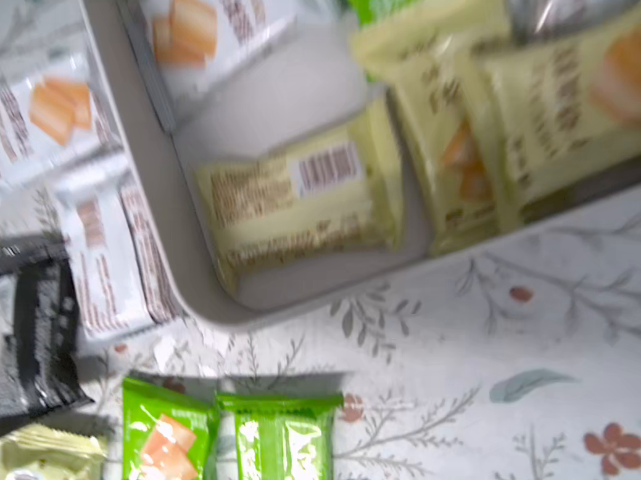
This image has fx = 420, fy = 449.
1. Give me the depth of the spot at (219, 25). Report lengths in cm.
around 16.2 cm
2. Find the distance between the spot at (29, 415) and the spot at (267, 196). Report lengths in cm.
around 13.6 cm
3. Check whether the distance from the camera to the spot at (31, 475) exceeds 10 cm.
yes
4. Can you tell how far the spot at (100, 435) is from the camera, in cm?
around 18.5 cm
